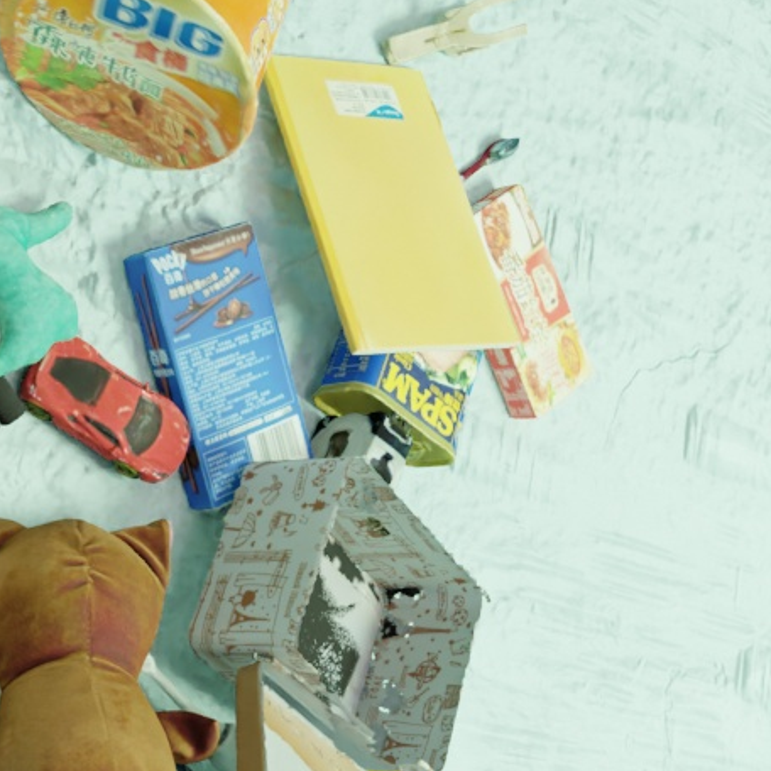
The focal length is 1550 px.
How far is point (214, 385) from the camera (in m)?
0.914
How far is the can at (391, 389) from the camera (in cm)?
100.0
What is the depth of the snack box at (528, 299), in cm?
109.8
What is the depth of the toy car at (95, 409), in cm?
86.7
